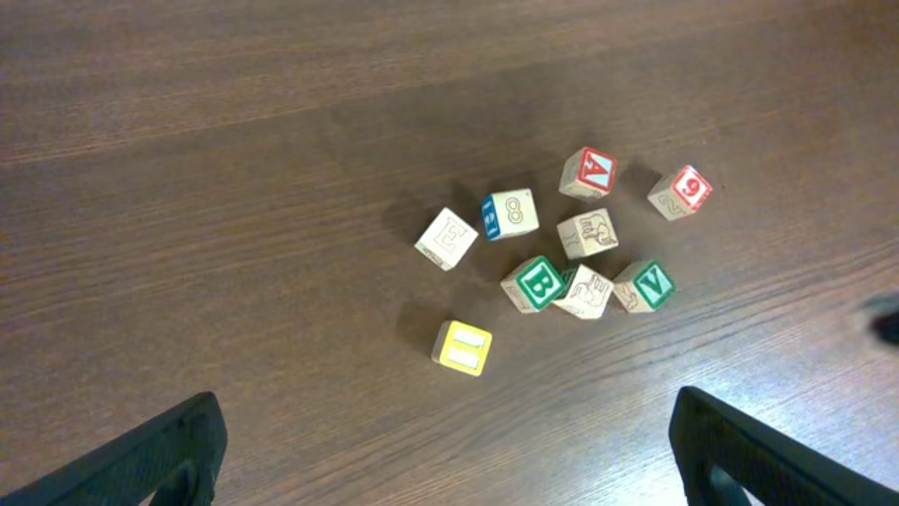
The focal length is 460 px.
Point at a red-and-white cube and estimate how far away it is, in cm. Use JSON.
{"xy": [679, 194], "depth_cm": 36.8}
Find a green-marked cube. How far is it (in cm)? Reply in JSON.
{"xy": [531, 286], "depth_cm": 32.4}
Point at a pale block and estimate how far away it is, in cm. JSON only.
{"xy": [444, 243], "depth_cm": 31.5}
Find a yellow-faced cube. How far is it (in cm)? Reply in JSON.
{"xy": [460, 352], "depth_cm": 30.5}
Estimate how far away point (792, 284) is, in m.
0.42
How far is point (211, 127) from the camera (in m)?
0.32
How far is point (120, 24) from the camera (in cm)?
31.9
